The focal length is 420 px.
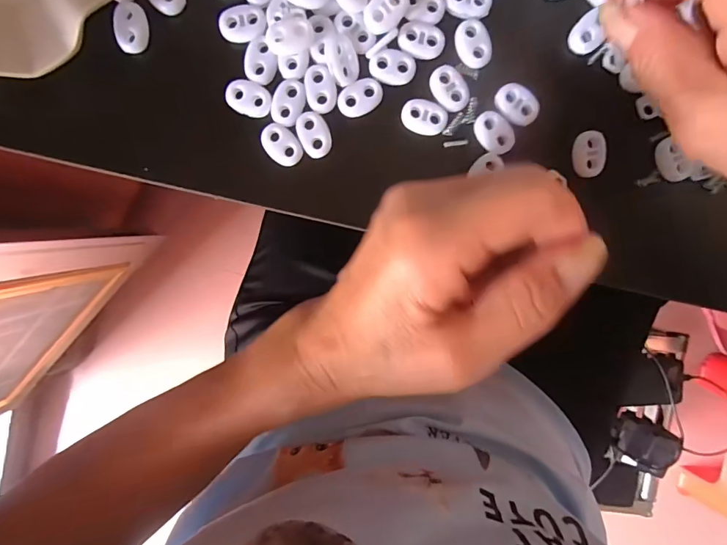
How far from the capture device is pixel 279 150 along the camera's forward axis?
215 millimetres

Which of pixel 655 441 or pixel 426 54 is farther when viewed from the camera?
pixel 655 441

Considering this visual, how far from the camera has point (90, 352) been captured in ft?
3.44

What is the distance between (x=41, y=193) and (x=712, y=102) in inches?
29.92

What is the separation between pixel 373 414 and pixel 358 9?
24.9cm

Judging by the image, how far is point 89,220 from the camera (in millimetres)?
691

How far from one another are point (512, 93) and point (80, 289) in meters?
0.77

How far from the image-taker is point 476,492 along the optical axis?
0.22 m

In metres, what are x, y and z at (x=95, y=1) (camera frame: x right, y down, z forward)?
(-0.121, -0.122, 0.190)

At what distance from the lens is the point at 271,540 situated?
0.566ft

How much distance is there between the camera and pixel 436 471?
23.5 centimetres

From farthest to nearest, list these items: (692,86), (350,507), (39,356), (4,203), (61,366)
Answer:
1. (61,366)
2. (39,356)
3. (4,203)
4. (350,507)
5. (692,86)

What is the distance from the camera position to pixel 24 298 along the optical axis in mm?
617

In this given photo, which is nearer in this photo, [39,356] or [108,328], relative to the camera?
[39,356]

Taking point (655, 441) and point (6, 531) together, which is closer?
point (6, 531)

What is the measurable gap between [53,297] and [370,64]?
27.52 inches

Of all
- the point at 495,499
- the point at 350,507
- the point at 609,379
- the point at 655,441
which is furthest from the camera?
the point at 655,441

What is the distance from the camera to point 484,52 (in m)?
0.21

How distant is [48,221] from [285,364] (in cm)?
64.5

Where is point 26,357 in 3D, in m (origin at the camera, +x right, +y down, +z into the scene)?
(-0.632, 0.161, 0.774)

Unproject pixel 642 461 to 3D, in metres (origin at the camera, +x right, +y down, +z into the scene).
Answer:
(0.435, 0.296, 0.656)

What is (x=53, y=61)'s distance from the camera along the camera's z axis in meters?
0.19

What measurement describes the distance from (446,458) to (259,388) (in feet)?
0.42
